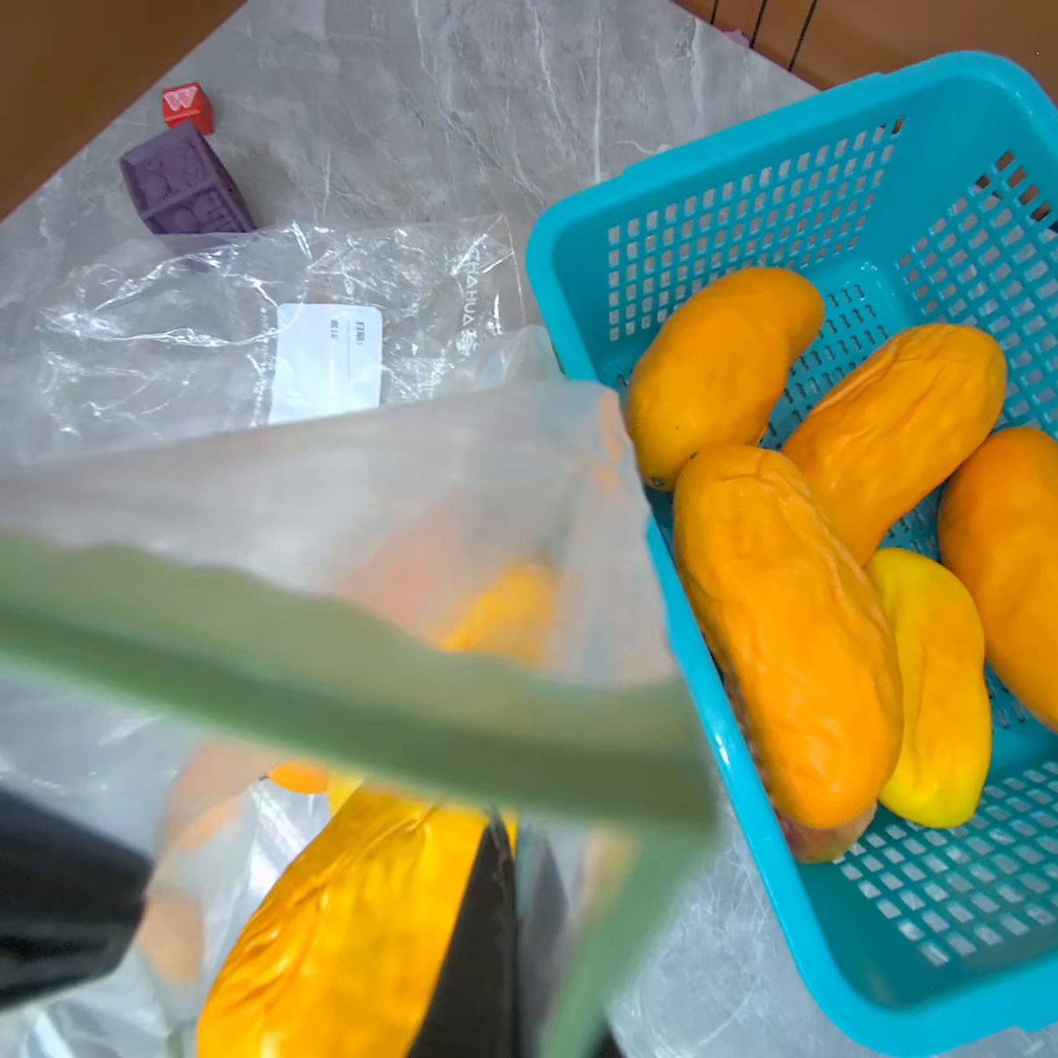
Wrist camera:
### Could you tell me the width of the purple cube near (x=182, y=189)?
[1] 0.036 m
[2] 0.060 m
[2]

### Compare the depth of the small red block near (x=182, y=100) and the purple cube near (x=182, y=189). Which is farther?
[1] the small red block
[2] the purple cube
[1]

### distance camera the basket near (x=923, y=185)
[1] 0.117 m
[2] 0.332 m
[3] 0.197 m
[2]

